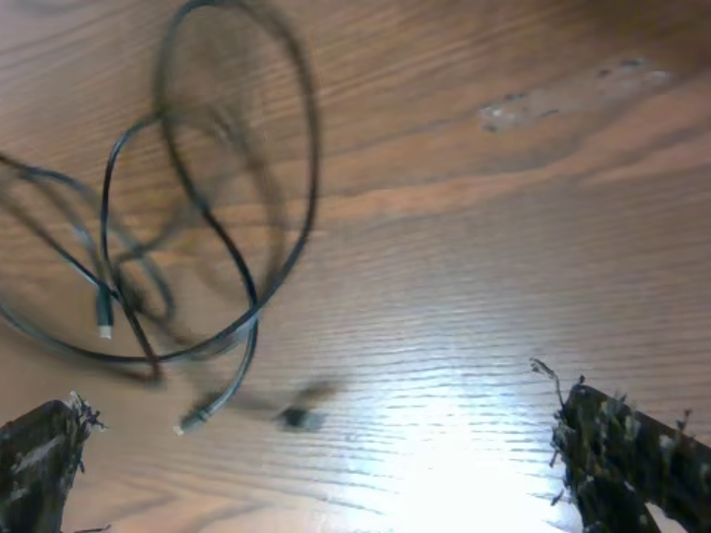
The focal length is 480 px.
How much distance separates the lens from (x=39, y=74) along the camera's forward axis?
381mm

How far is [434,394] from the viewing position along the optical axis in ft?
0.926

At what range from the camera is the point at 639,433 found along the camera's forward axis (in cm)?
7.7

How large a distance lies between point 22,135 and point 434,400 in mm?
406

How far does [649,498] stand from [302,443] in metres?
0.267

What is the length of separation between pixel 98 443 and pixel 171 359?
0.122 m

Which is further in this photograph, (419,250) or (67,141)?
(67,141)

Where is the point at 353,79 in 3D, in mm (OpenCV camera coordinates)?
(-2, -110, 283)

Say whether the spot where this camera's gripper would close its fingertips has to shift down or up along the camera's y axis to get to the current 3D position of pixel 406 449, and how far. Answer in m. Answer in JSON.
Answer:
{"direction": "down", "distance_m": 0.075}

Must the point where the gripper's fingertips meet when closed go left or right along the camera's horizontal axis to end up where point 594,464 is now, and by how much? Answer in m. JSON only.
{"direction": "right", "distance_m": 0.052}

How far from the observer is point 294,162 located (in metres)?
0.302

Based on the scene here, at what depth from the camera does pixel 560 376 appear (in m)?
0.258

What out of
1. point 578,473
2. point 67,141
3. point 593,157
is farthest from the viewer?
point 67,141

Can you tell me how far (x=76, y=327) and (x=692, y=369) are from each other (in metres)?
0.422

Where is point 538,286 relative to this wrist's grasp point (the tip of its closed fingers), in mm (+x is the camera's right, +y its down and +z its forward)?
(103, -24, 163)

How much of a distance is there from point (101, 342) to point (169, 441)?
10.1cm

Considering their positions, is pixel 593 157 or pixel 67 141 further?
pixel 67 141

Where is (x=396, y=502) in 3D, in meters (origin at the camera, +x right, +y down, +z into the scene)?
(0.024, 0.144, 0.297)

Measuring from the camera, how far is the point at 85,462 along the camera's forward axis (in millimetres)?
400

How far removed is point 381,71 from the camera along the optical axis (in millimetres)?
277

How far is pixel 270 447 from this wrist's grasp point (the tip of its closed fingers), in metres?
0.254

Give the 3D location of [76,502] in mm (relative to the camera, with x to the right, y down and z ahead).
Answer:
(-253, 215, 409)

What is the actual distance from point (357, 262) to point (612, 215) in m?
0.133

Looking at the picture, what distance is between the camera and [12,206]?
1.337 feet

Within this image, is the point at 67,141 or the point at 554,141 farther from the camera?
the point at 67,141

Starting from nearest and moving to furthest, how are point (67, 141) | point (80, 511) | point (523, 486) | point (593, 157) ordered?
1. point (593, 157)
2. point (523, 486)
3. point (67, 141)
4. point (80, 511)

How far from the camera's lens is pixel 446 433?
0.282 m
